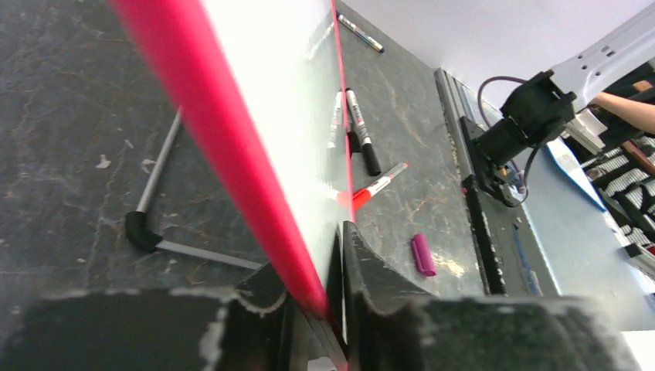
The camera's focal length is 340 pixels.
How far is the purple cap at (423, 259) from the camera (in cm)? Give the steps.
Physical size ~ 4.1 cm
Endpoints: (416, 234), (428, 276)
Apparent size = sqrt((428 - 416)**2 + (276 - 234)**2) = 44 px
Distance = focal length * physical size / apparent size = 340 * 4.1 / 44 = 31.7 cm
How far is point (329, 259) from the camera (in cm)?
9.7
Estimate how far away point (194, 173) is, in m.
0.23
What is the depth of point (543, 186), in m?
0.68
